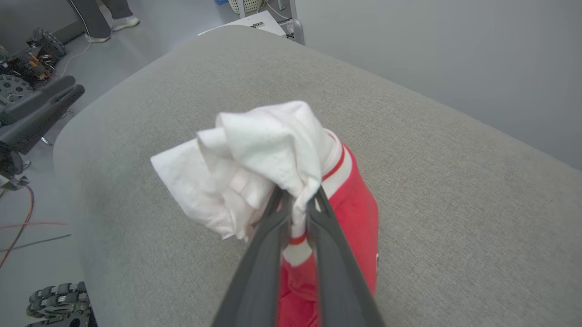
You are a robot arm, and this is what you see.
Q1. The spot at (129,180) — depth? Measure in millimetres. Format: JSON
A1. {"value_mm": 302}

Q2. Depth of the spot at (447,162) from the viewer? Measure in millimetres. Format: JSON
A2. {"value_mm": 232}

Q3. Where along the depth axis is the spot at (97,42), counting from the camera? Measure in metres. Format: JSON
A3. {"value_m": 1.476}

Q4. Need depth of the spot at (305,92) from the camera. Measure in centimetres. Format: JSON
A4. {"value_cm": 32.0}

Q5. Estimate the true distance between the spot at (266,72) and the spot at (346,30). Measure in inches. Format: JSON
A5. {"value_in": 13.0}

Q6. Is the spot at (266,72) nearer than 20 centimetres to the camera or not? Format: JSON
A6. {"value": false}

